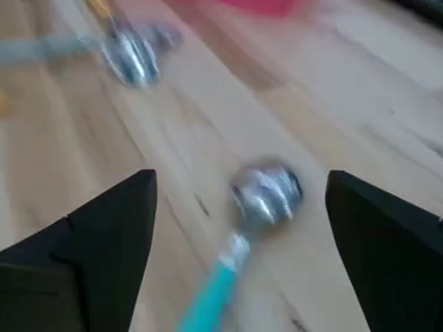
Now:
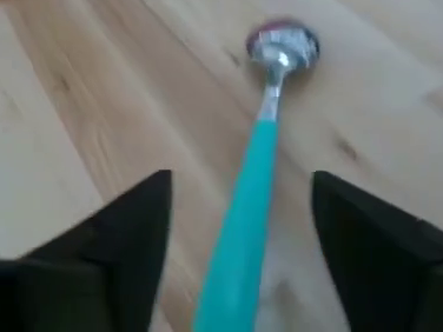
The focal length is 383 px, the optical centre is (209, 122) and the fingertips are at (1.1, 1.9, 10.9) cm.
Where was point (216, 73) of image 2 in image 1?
[183, 222]
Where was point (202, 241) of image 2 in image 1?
out of view
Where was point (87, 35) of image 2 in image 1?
[67, 166]
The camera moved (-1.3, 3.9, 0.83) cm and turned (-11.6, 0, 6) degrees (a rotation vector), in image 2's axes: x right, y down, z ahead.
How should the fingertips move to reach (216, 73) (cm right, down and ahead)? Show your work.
Match in image 1: (183, 222)
Lens distortion: small
With the camera's turn undone = (183, 222) rotated by (11.6, 0, -6) degrees = (190, 145)
Parallax in y = 145 - 73 = 72 px
Pixels from centre = 145 - 122 = 23 px
Depth = (focal length · move down - pixels from centre · move ahead) / parallax = (383 · 3.9 - 23 · 0.83) / 72 = (1493.7 - 19.09) / 72 = 1474.61 / 72 = 20.5 cm
Right of the camera = (x - centre x) · depth / focal length = (216 - 209) · 20.5 / 383 = 0.4 cm
Down from the camera = (y - centre y) · depth / focal length = (73 - 122) · 20.5 / 383 = -2.6 cm
From the fingertips = (right, down, depth) - fingertips = (0.4, -2.6, 20.5) - (1.1, 1.9, 10.9) = (-0.7, -4.5, 9.6) cm
Between the fingers? no
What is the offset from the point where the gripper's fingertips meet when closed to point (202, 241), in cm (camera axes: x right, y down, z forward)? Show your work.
Match in image 1: out of view, so can't triangulate
Depth by eye ≈ 14.8 cm
Right of the camera = (x - centre x) · depth / focal length = (202 - 209) · 14.8 / 383 = -0.3 cm
Down from the camera = (y - centre y) · depth / focal length = (241 - 122) · 14.8 / 383 = 4.6 cm
From the fingertips = (right, down, depth) - fingertips = (-0.3, 4.6, 14.8) - (1.1, 1.9, 10.9) = (-1.4, 2.7, 3.9) cm
Between the fingers? no
